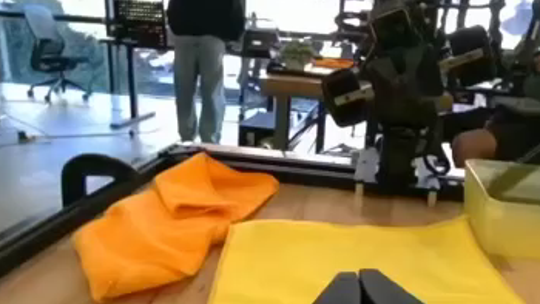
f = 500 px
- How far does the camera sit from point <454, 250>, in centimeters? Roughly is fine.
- 55 cm.
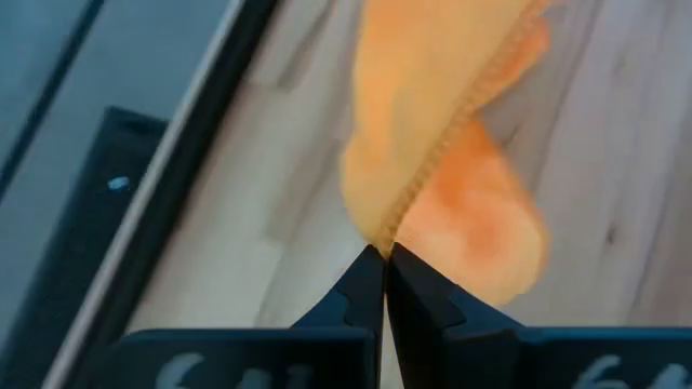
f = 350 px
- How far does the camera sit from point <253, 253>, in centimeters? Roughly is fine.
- 27 cm.
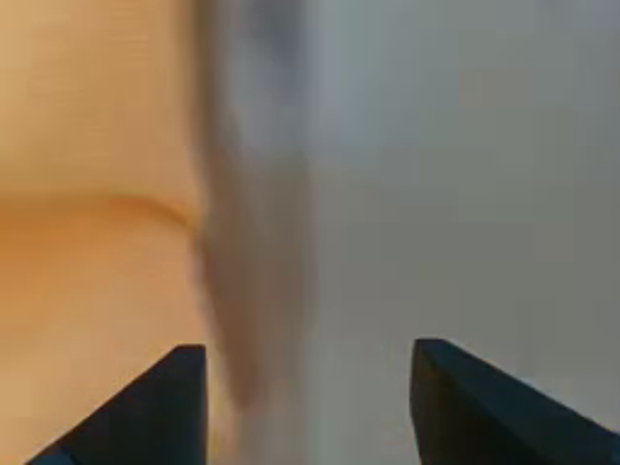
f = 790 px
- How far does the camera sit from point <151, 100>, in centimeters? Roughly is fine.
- 15 cm.
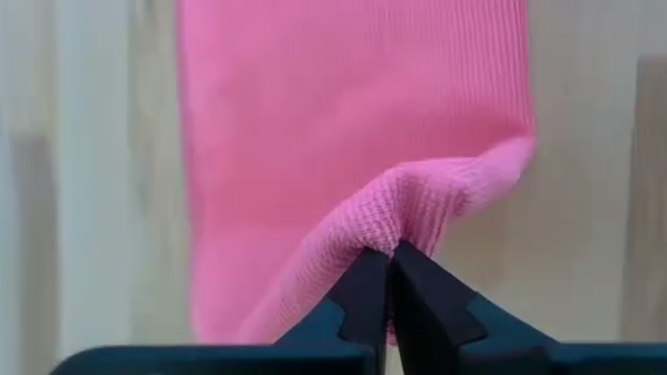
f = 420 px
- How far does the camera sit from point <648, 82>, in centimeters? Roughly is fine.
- 15 cm.
